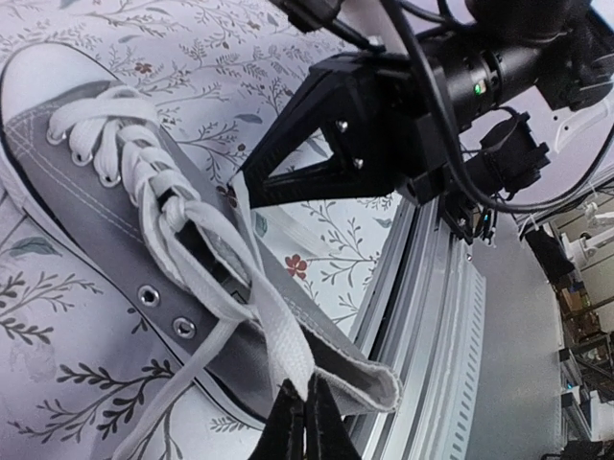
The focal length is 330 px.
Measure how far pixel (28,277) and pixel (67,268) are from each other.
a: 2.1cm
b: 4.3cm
a
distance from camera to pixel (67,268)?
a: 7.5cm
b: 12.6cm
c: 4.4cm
b
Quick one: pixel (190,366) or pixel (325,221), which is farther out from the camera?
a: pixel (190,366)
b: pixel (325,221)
b
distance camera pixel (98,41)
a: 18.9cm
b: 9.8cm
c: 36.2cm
a
